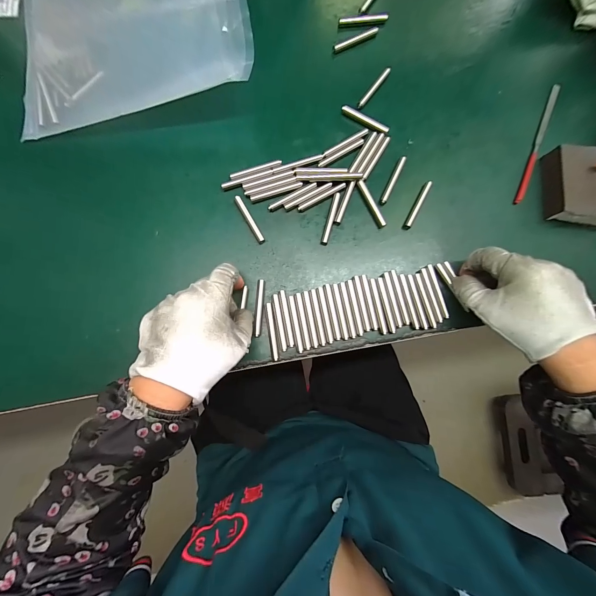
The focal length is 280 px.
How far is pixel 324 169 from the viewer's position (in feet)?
1.012

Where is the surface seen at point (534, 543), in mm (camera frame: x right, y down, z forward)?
(179, 186, 211)

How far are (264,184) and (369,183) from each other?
0.116 metres

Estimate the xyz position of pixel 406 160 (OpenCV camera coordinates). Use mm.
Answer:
(122, -155, 314)

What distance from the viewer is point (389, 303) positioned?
0.945 feet

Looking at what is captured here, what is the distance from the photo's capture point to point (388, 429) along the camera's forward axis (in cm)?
38.5

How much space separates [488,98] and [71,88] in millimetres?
480

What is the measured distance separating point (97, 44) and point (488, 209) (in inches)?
18.70

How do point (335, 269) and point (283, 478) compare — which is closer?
point (283, 478)

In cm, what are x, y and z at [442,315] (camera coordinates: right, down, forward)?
(14.7, 1.8, 28.4)

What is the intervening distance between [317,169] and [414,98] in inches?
5.95

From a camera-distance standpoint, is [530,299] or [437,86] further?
[437,86]

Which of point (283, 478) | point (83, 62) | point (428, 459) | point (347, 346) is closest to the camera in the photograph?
point (283, 478)

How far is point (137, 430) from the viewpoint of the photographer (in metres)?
0.192

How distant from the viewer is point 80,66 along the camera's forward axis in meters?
0.316

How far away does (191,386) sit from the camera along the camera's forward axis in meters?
0.202

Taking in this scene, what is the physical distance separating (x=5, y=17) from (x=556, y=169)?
0.674 m

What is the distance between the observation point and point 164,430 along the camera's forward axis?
7.75 inches

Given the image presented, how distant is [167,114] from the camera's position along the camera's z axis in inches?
12.41

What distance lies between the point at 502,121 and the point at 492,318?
9.76 inches

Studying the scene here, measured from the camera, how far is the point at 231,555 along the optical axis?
7.15 inches

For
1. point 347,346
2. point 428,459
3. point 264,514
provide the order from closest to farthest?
point 264,514 → point 347,346 → point 428,459

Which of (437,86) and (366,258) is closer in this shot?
(366,258)
